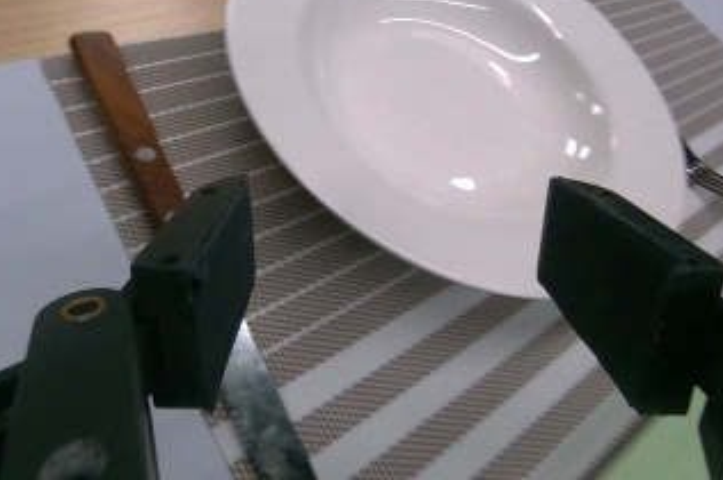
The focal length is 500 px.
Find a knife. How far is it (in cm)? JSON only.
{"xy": [275, 451], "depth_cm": 15.0}
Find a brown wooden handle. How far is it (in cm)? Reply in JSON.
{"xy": [97, 51], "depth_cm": 19.1}
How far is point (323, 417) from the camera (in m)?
0.160
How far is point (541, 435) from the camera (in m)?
0.179
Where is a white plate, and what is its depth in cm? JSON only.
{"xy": [442, 83], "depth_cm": 24.7}
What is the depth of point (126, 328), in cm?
6.5
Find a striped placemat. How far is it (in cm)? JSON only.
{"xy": [442, 382], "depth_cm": 17.8}
